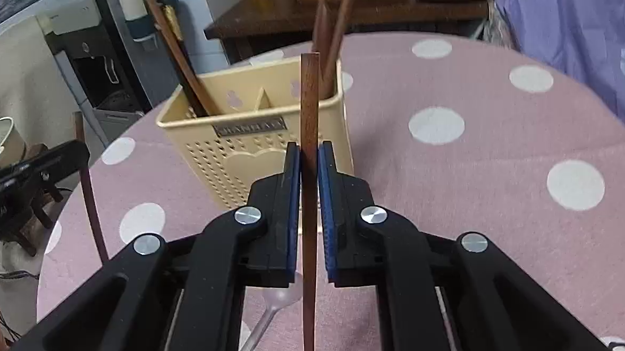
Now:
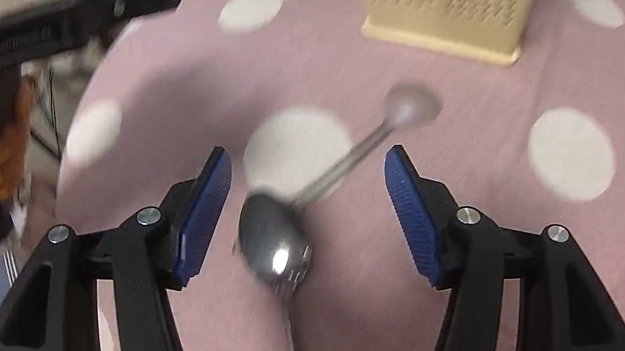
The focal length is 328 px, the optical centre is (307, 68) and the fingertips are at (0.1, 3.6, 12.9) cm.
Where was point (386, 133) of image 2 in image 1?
[271, 316]
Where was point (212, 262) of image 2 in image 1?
out of view
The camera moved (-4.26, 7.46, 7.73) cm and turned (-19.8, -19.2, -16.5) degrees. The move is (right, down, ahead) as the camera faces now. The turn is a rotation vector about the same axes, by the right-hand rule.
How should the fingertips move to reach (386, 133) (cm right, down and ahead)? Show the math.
Same point in image 1: (271, 316)
Lens distortion: too large to triangulate
Depth by eye ≈ 19.9 cm
Right of the camera ≈ 4.9 cm
Down from the camera ≈ 4.1 cm
Offset = (right, down, depth) − fingertips = (4.9, 4.1, 19.9) − (0.1, 3.6, 12.9) = (4.8, 0.5, 7.0) cm
Is that point where the fingertips would close? no
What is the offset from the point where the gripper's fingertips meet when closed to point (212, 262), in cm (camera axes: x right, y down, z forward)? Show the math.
Same point in image 1: out of view, so can't triangulate
Depth by eye ≈ 15.6 cm
Right of the camera ≈ -5.4 cm
Down from the camera ≈ 10.9 cm
Offset = (right, down, depth) − fingertips = (-5.4, 10.9, 15.6) − (0.1, 3.6, 12.9) = (-5.5, 7.3, 2.7) cm
Is that point where the fingertips would close? no
